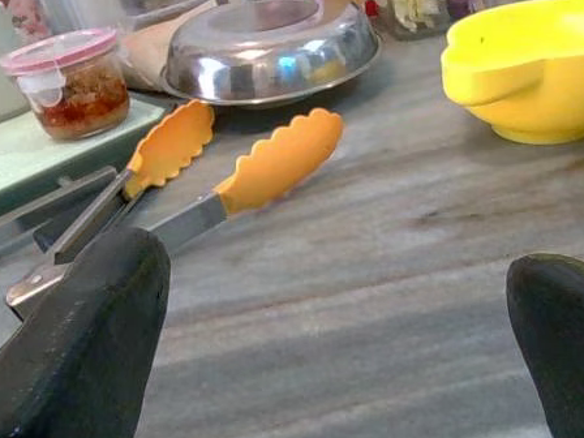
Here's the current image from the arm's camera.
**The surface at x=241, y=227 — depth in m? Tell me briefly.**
Roughly 0.268 m.

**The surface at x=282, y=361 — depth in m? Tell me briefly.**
Roughly 0.190 m.

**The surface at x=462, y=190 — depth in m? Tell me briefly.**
Roughly 0.253 m.

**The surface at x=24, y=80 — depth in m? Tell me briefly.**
Roughly 0.356 m.

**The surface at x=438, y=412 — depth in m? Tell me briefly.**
Roughly 0.159 m.

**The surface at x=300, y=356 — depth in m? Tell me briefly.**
Roughly 0.190 m.

